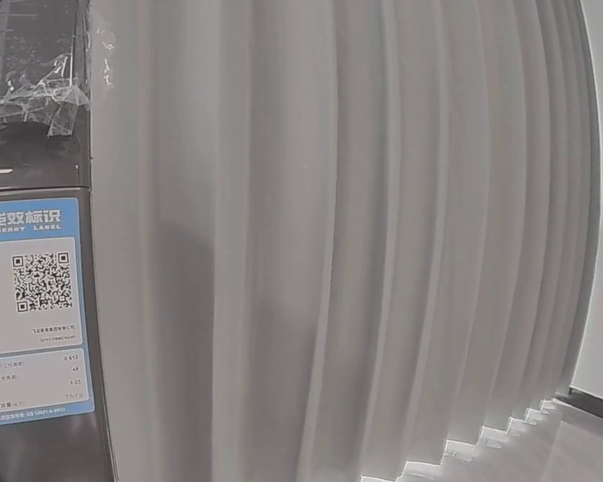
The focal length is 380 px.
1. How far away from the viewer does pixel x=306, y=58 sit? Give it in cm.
Roughly 76.8 cm from the viewpoint.
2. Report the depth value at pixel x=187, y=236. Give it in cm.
Looks like 63.7 cm.
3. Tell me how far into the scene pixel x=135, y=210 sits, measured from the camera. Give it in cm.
The depth is 61.4 cm.
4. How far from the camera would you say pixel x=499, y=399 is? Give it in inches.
Pixel x=499, y=399 sits about 52.2 in away.
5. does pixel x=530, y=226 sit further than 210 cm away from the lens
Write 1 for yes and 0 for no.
0
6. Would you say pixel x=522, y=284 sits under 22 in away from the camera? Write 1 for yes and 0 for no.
0
